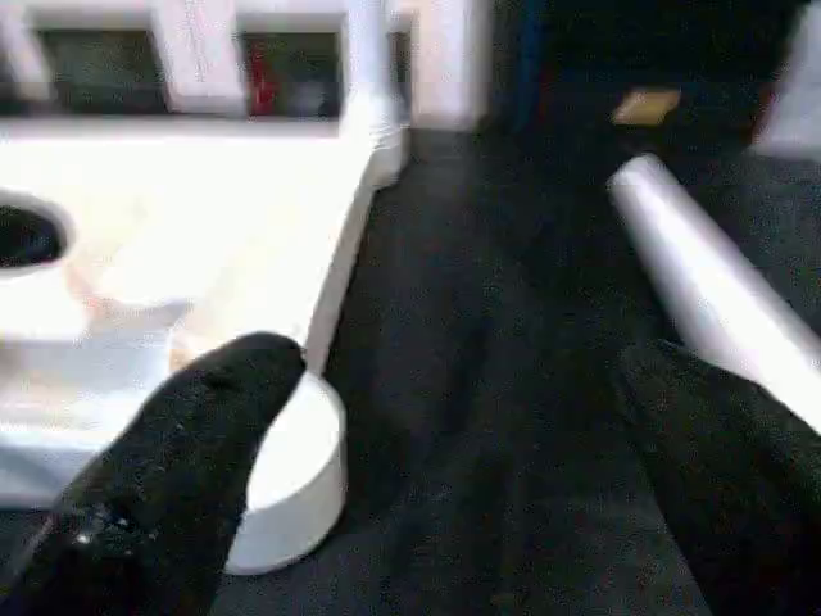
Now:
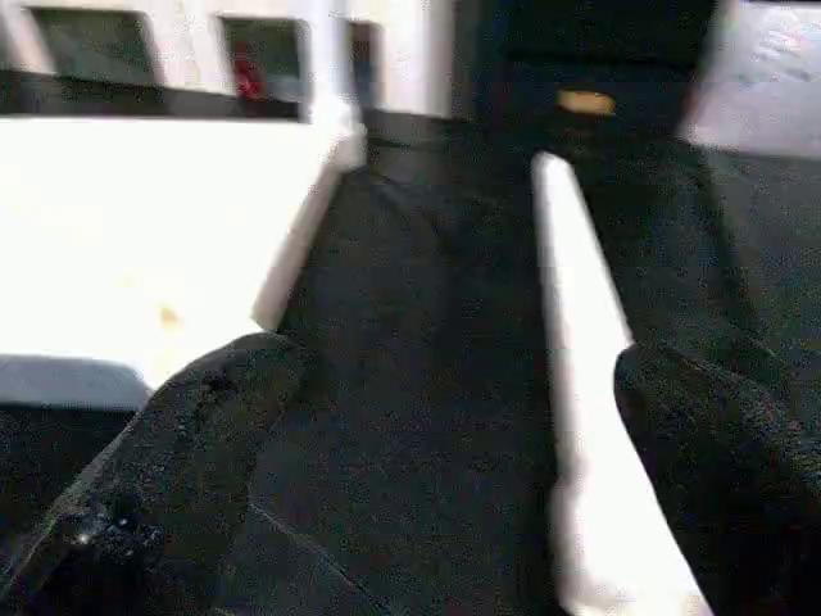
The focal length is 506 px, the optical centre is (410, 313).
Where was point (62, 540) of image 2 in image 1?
on the gripper
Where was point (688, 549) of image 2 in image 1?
on the gripper
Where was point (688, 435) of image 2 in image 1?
on the gripper
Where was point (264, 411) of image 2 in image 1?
on the gripper
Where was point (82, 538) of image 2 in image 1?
on the gripper
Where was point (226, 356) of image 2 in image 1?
on the gripper
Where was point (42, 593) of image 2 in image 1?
on the gripper
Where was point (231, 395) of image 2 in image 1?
on the gripper
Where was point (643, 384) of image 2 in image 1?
on the gripper
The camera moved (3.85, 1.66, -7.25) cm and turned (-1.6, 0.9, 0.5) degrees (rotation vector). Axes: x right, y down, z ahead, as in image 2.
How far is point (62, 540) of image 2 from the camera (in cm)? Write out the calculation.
Match in image 1: it moves with the camera, so can't triangulate
Depth by eye: about 4.8 cm
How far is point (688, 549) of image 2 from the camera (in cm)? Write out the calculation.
Match in image 1: it moves with the camera, so can't triangulate
Depth by eye: about 7.7 cm
